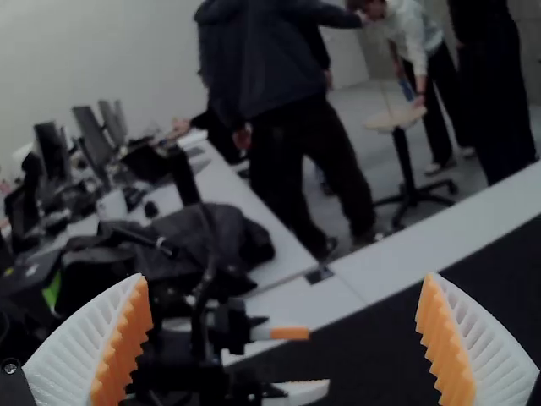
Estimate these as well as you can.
<question>Does pixel column 343, row 381 lie farther from the camera than pixel column 32, row 55? True or false?</question>
<answer>False.</answer>
<question>Does pixel column 198, row 146 lie farther from the camera than pixel column 169, row 114? True or false?</question>
<answer>False.</answer>
<question>Does pixel column 47, row 35 lie farther from the camera than pixel column 281, row 282? True or false?</question>
<answer>True.</answer>
<question>Report the depth value at pixel column 102, row 42.</question>
<answer>The depth is 4.98 metres.</answer>
